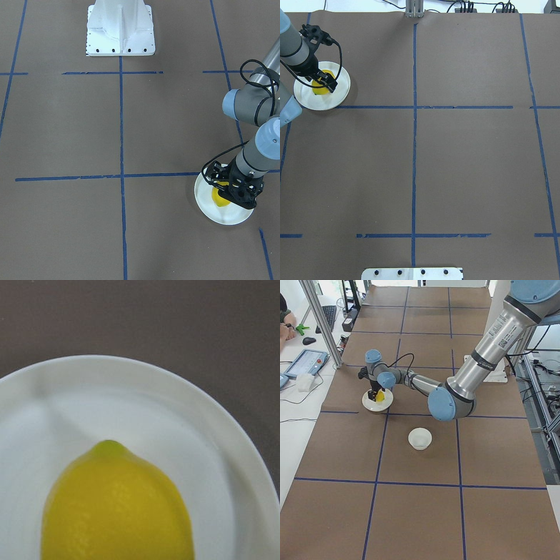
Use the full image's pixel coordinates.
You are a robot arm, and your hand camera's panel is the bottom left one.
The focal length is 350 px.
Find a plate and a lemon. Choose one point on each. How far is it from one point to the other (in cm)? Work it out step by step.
Plate: at (6, 432), depth: about 17.6 cm
Lemon: at (116, 510), depth: about 12.8 cm
Gap across the image: about 6.1 cm
Depth gap = 17.6 - 12.8 = 4.8 cm
Total distance = sqrt(gap across the image^2 + depth gap^2) = sqrt(6.1^2 + 4.8^2) = 7.8 cm
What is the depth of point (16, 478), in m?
0.18
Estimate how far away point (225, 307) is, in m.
0.20
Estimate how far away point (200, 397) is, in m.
0.17
